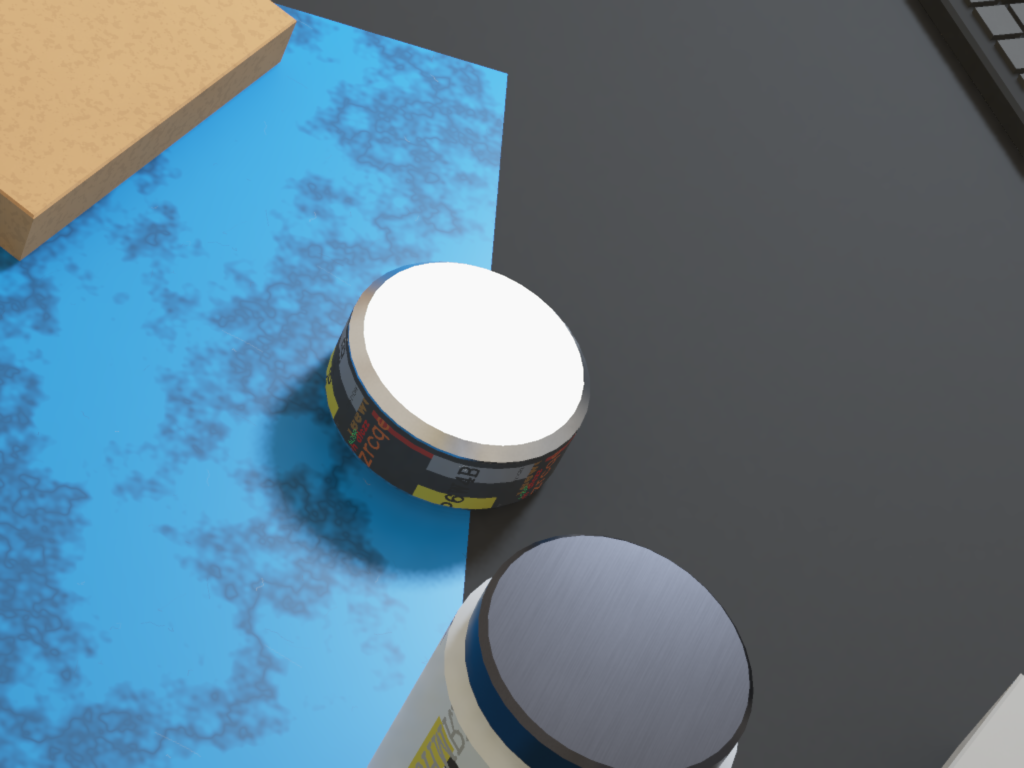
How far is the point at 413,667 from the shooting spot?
2.993 ft

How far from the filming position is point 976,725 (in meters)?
0.955

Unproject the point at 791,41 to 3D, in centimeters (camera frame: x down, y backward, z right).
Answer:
(-13.9, -117.5, 11.4)

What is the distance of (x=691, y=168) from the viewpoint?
43.53 inches

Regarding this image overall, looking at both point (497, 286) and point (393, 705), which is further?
point (497, 286)

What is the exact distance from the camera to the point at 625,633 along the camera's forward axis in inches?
30.36

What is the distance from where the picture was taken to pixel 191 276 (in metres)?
0.983

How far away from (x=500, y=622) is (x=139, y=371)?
234mm

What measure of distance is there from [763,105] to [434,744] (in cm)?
44.1

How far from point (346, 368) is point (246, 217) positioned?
91 mm

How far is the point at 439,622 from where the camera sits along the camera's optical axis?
0.927m

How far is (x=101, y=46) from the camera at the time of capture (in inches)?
39.51

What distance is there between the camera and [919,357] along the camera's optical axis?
3.554 feet

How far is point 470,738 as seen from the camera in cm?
75.7

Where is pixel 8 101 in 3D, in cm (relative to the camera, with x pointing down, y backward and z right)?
(-9.5, -97.2, -17.0)

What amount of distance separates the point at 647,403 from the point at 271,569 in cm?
16.9

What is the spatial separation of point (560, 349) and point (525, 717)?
24.9 cm

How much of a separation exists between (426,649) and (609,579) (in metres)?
0.151

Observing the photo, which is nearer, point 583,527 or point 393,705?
point 393,705

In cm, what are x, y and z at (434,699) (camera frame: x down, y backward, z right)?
(8.4, -77.3, -2.1)
